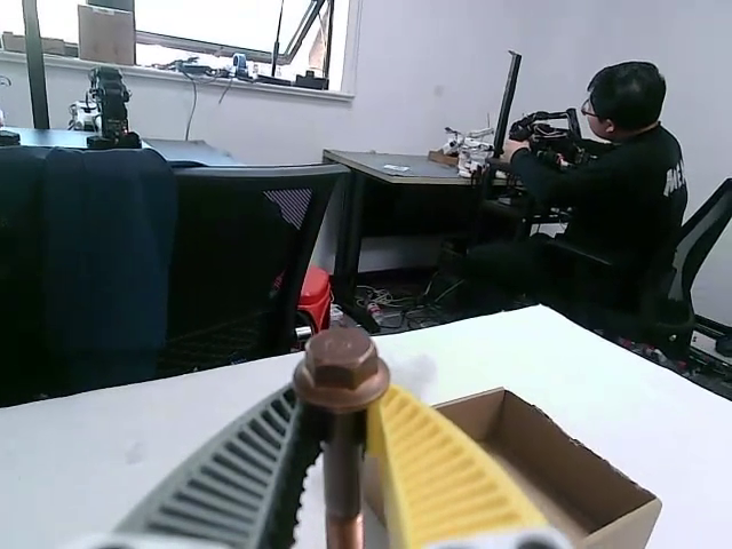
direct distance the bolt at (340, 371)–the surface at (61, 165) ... 0.45 m.
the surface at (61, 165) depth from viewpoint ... 0.45 m.
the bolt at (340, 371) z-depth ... 0.10 m.
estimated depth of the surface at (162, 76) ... 1.64 m.
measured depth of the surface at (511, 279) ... 1.68 m.
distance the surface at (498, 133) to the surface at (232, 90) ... 0.96 m.
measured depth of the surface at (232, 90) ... 1.76 m.
